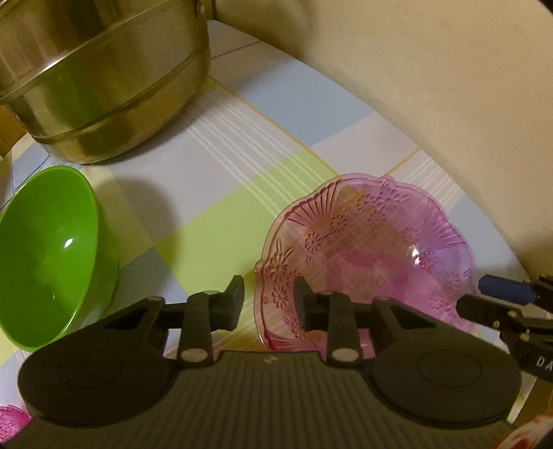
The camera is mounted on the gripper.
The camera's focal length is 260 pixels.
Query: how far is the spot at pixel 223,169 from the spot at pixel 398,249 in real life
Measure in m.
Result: Around 0.179 m.
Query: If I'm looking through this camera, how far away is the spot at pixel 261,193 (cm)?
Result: Around 23.5 cm.
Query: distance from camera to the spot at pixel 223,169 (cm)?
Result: Around 24.6 cm.
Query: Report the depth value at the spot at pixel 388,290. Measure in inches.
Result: Around 7.7 in.
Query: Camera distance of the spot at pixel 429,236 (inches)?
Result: Around 7.5 in.
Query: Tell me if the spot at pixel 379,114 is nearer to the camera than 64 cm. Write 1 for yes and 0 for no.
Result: 1
